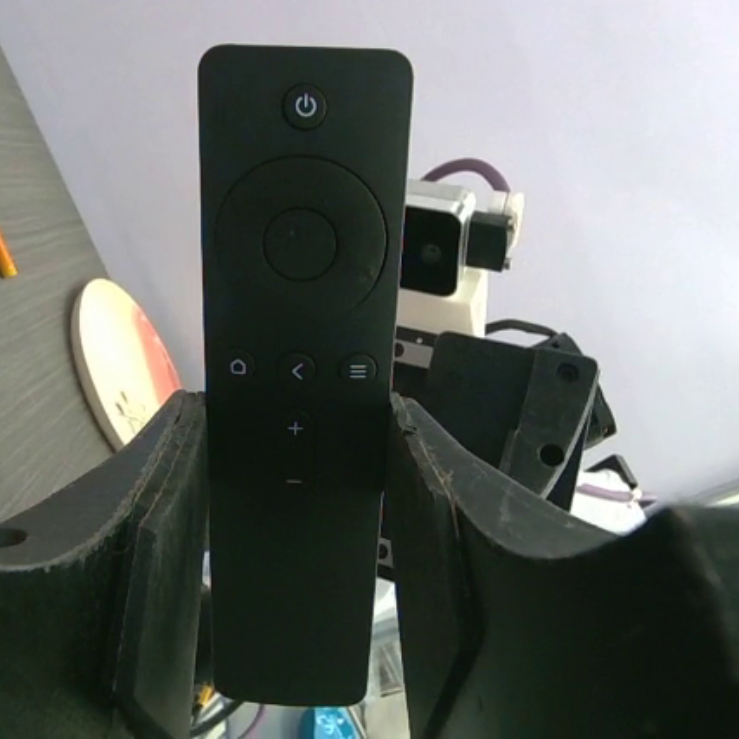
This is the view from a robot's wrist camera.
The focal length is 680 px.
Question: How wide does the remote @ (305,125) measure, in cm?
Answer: 3.6 centimetres.

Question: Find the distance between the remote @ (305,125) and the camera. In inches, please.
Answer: 4.7 inches.

